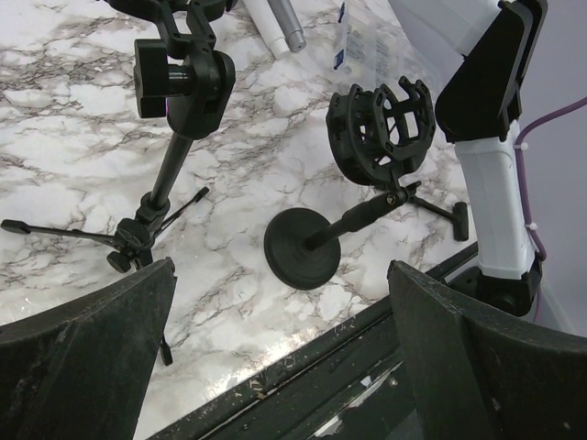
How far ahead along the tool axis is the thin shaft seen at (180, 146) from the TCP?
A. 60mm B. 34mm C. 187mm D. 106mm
A.
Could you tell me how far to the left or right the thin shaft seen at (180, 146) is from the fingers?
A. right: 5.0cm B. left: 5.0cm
B.
